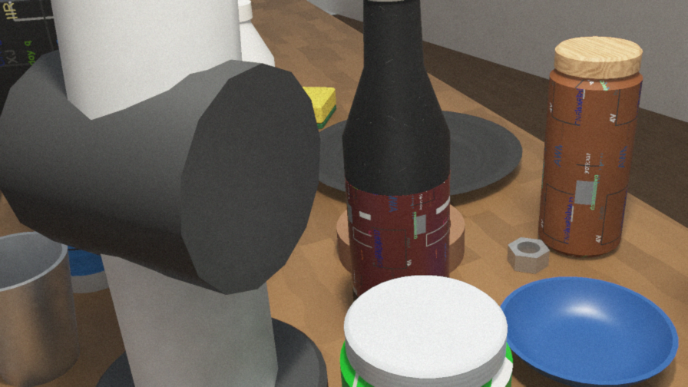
distance from the bowl @ 588,332 to the jar @ 589,144 is roughly 12.4 cm
A string stretched from the nut @ 527,255 to the cup @ 35,310 would measure 32.3 cm.
The cup @ 35,310 appears at a camera distance of 40.2 cm.
